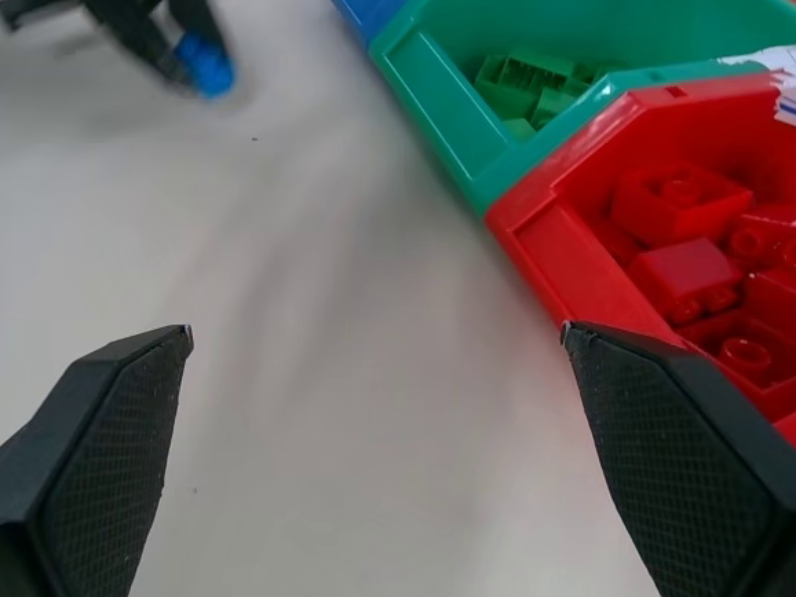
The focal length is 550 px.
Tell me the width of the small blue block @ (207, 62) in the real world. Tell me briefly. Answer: 1.9 centimeters wide.
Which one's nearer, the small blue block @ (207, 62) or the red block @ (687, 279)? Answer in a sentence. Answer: The red block sits closer.
